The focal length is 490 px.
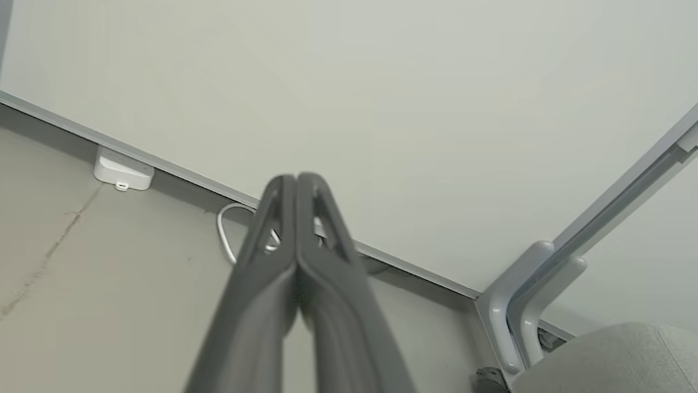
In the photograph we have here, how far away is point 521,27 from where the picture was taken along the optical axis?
662 millimetres

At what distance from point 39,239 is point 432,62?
60.1 cm

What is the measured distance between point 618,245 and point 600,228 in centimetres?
5.9

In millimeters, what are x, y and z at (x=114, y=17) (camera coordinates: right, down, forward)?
(-324, -248, 625)

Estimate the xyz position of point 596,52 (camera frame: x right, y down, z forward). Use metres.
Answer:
(0.348, -0.202, 0.688)

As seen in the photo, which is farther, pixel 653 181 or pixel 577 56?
pixel 653 181

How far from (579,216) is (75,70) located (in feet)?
2.793

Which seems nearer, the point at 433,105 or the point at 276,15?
the point at 276,15

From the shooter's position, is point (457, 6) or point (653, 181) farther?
point (653, 181)

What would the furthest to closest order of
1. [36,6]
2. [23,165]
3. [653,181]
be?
[653,181] > [23,165] > [36,6]

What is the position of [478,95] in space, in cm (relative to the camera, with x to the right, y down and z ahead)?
(19.0, -15.0, 72.0)

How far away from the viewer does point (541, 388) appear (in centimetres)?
69.1

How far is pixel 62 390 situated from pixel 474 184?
2.117 feet

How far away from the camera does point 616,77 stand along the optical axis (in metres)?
0.712

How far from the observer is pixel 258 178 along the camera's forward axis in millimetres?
791

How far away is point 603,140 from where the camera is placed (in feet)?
2.545

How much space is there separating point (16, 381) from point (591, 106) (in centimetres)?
82.9

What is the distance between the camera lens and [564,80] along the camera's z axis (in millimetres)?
712

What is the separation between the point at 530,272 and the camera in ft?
3.061

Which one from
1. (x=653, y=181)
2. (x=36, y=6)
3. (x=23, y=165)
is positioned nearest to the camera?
(x=36, y=6)

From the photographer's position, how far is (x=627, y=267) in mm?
941

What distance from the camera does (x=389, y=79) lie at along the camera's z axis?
0.700 metres

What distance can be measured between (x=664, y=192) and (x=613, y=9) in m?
0.350
